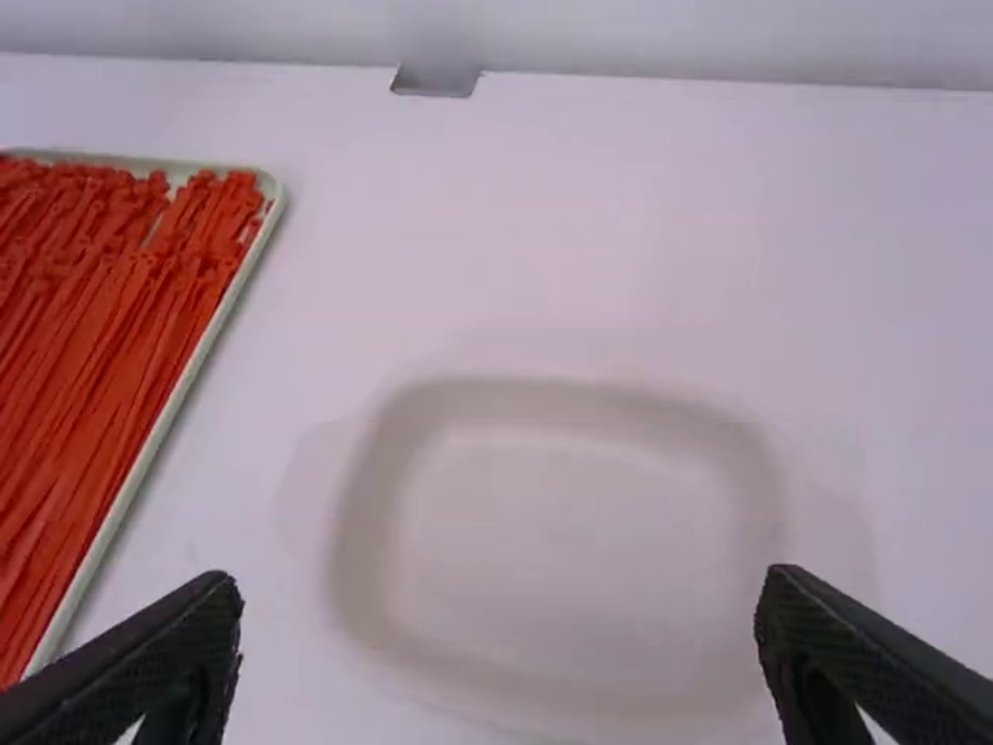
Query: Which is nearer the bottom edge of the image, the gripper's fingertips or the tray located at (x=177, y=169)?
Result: the gripper's fingertips
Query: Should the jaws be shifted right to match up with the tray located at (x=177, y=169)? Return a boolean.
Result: false
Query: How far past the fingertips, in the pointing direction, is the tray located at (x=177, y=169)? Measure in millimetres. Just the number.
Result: 384
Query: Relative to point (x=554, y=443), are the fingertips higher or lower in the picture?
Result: lower
